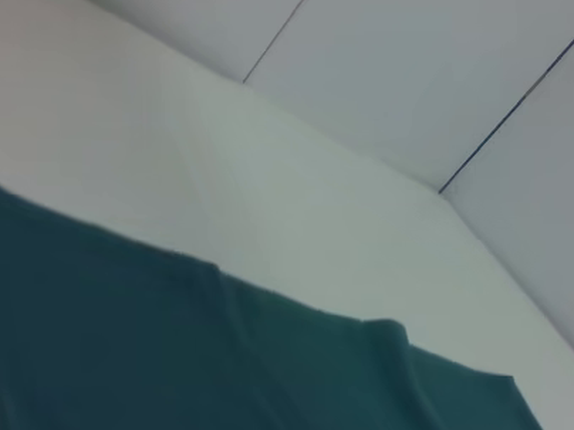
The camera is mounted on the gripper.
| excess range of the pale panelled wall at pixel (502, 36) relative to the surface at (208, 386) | 68.7 cm. |
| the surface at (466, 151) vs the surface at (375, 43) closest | The surface at (375, 43). |
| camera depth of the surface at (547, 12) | 115.7 cm. |
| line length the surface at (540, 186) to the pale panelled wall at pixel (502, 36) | 20.4 cm. |
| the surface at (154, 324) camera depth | 47.8 cm. |
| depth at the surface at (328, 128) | 113.2 cm. |
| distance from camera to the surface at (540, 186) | 117.4 cm. |
